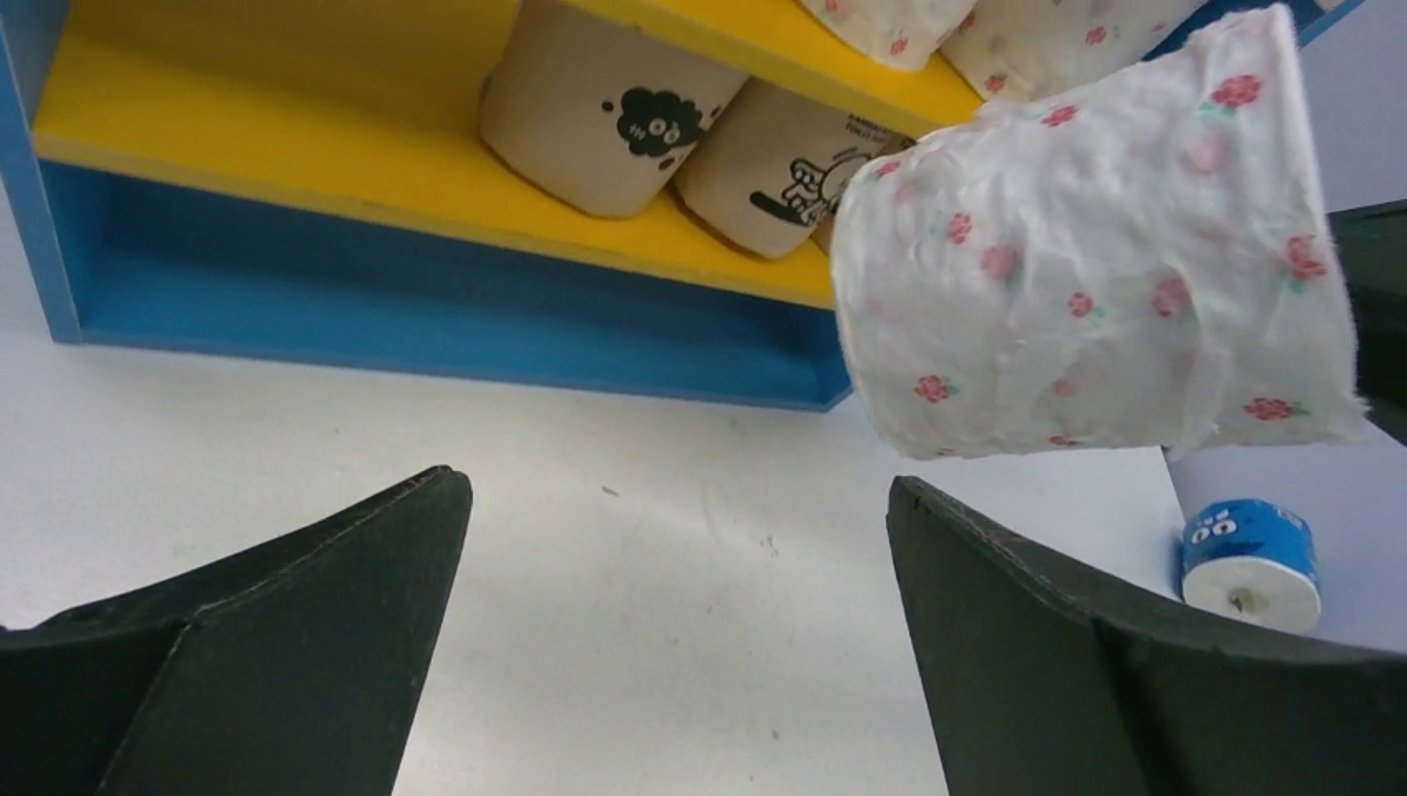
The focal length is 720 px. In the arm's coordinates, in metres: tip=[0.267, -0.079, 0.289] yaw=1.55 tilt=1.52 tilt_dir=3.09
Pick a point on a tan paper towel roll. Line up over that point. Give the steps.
Tan paper towel roll: at (603, 100)
Where the gripper would land: (403, 731)
Offset right in the image ≈ -0.012 m (measured parallel to the ground, though from here the point appears right of the landing spot)
Offset up in the image ≈ 0.230 m
Image right, in the arm's axes = (cos(yaw), sin(yaw)) = (cos(1.55), sin(1.55)) = (0.021, 1.000)
Image up, in the arm's axes = (-sin(yaw), cos(yaw)) = (-1.000, 0.021)
Move = offset right * image right + offset up * image up = -0.012 * (0.021, 1.000) + 0.230 * (-1.000, 0.021) = (-0.230, -0.007) m
Goal = tip + move = (0.267, -0.079) + (-0.230, -0.007) = (0.037, -0.086) m
Distance to move = sqrt((-0.230)^2 + (-0.007)^2) = 0.230 m
Already lined up (within 0.02 m)? 0.230 >= 0.02, so no
